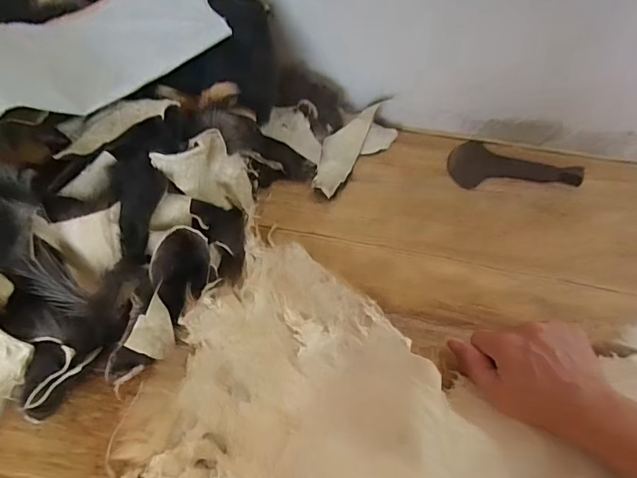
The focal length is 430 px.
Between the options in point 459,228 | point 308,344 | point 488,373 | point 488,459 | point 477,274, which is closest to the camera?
point 488,459

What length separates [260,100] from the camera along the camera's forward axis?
545mm

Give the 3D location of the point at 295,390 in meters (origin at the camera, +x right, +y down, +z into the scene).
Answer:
(-0.018, 0.119, 0.337)

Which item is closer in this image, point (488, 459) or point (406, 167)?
point (488, 459)

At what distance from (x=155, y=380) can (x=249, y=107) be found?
34.0 cm

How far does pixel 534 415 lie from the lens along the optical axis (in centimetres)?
29.7

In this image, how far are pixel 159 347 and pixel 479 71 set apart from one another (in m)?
0.55

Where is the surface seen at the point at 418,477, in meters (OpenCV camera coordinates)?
(0.064, 0.152, 0.272)

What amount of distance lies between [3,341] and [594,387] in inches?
17.33

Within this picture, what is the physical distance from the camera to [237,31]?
0.53m

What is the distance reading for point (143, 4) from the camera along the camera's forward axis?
1.713ft

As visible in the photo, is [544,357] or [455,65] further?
[455,65]

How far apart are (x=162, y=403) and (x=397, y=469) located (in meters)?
0.17

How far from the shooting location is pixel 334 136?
603 mm

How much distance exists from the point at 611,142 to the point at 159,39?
608 millimetres

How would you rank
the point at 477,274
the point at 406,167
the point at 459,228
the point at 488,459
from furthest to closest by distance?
1. the point at 406,167
2. the point at 459,228
3. the point at 477,274
4. the point at 488,459

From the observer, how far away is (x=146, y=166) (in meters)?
0.41

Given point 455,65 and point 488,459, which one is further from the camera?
point 455,65

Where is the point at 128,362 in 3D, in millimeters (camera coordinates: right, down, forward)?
(-152, 99, 351)

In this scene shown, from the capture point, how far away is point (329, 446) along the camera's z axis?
11.59 inches

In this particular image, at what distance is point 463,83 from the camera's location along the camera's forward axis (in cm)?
61.9

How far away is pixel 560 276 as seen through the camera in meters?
0.44

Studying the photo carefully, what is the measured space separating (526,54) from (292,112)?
12.80 inches
